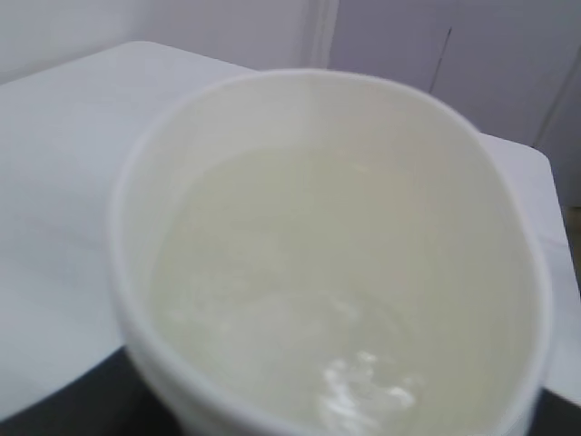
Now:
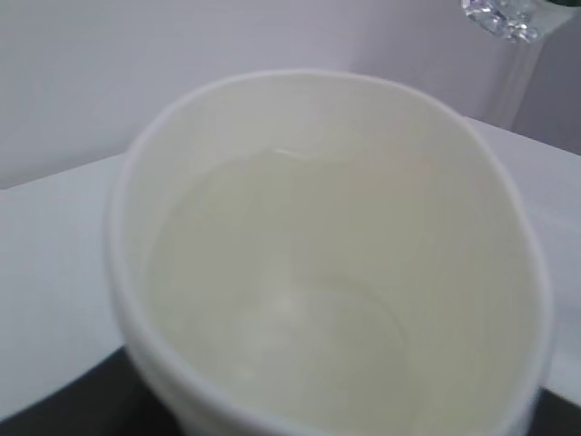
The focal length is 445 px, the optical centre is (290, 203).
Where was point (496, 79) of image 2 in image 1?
[303, 31]
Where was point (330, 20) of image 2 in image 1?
out of view
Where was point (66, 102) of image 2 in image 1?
out of view
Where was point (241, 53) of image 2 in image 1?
out of view
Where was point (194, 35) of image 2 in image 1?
out of view
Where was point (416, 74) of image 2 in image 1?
[216, 30]
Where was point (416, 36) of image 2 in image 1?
out of view
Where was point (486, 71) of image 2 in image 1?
[291, 23]
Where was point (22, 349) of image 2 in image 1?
out of view
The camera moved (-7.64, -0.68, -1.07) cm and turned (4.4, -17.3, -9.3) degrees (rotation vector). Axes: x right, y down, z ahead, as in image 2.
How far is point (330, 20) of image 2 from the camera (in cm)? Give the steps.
In image 1: out of view, so can't triangulate
Depth by eye ≈ 63.3 cm
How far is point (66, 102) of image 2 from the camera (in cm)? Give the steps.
In image 1: out of view, so can't triangulate
Depth by eye ≈ 41.0 cm
